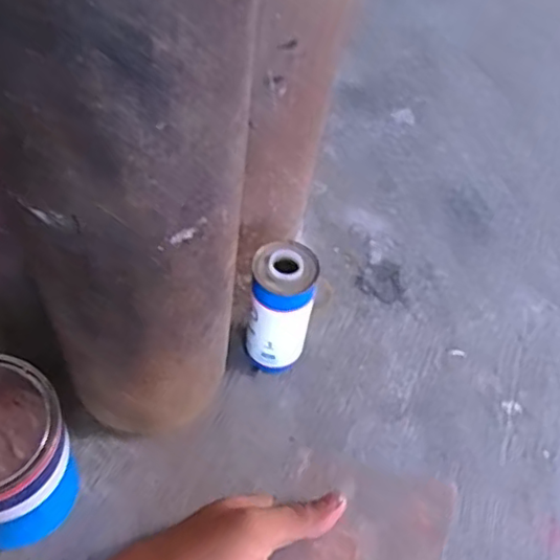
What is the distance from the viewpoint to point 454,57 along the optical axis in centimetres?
147.1

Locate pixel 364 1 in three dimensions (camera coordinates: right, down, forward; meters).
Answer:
(0.183, -0.607, 1.500)

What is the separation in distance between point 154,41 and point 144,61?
0.045 ft

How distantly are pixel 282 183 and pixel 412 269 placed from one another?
0.35 metres

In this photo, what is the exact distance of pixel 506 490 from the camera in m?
0.88

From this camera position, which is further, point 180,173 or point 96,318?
point 96,318

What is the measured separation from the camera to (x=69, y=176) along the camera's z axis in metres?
0.46

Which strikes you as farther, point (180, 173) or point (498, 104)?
point (498, 104)

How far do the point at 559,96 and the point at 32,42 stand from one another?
1.33 m

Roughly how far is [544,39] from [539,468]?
1.08 meters

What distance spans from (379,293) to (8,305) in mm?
565

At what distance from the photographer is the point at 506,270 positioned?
111.4cm

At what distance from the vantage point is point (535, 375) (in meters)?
1.00

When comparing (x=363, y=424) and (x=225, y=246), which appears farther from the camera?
(x=363, y=424)

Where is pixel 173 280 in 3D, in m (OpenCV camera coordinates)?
(-0.097, 0.001, 0.582)

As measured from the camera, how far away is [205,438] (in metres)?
0.87

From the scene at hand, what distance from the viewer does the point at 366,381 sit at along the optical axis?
3.143ft

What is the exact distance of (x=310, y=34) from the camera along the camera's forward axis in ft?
2.20

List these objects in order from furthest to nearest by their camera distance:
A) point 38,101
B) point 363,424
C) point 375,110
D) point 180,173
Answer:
point 375,110
point 363,424
point 180,173
point 38,101

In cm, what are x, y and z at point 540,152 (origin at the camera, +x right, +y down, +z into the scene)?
(50.3, -24.3, 131.2)

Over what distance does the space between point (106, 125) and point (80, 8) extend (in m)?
0.08

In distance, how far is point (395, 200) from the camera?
1193 millimetres

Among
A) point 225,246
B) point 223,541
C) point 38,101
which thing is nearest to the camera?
point 223,541
